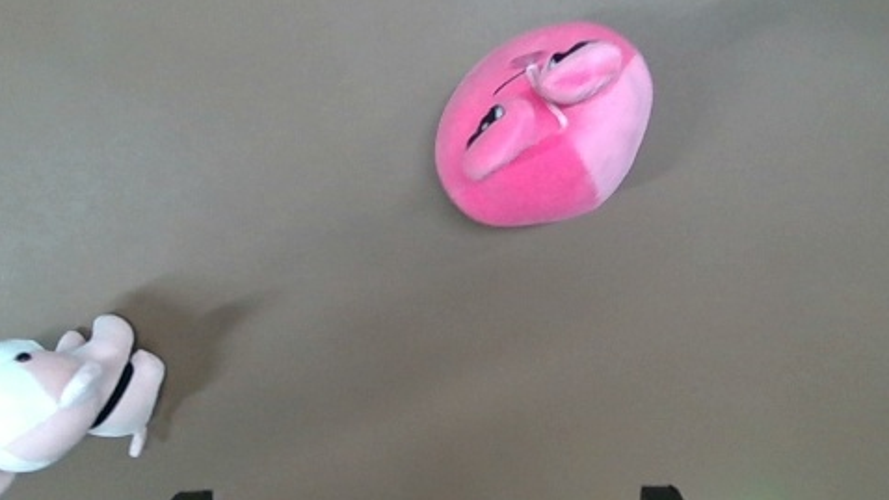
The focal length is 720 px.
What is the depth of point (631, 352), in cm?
70.9
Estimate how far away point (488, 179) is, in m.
0.541
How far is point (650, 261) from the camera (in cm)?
68.6
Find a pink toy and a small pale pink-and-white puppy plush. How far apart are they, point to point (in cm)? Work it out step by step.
Pink toy: at (540, 132), depth ~ 51.2 cm
Small pale pink-and-white puppy plush: at (28, 400), depth ~ 59.8 cm
Gap across the image ~ 47.0 cm
Depth gap = 59.8 - 51.2 = 8.6 cm
Distance = sqrt(gap across the image**2 + depth gap**2) = sqrt(47.0**2 + 8.6**2) = 47.8 cm
